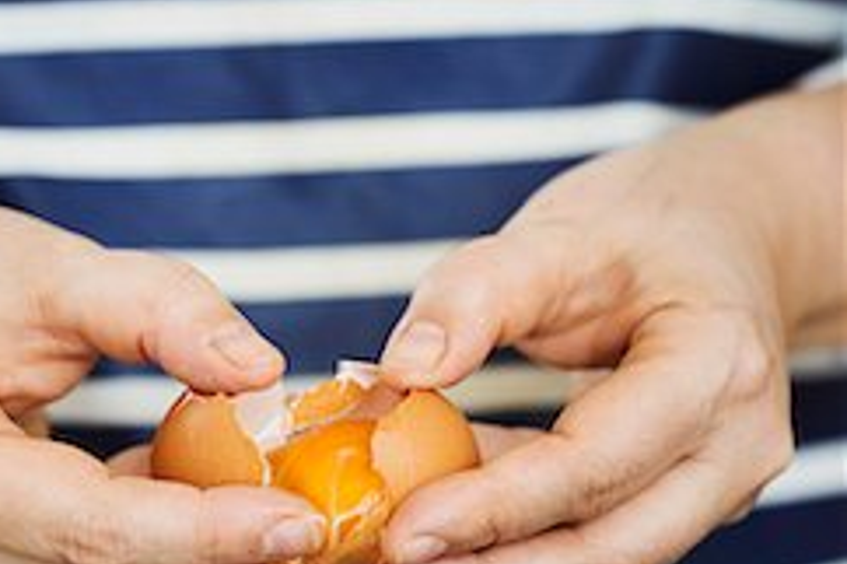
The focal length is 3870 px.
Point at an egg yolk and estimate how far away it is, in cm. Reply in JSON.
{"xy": [334, 474], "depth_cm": 76.4}
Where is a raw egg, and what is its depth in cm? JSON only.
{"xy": [323, 450], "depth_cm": 76.8}
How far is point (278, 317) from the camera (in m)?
0.911
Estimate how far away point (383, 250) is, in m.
0.916
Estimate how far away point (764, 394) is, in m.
0.799
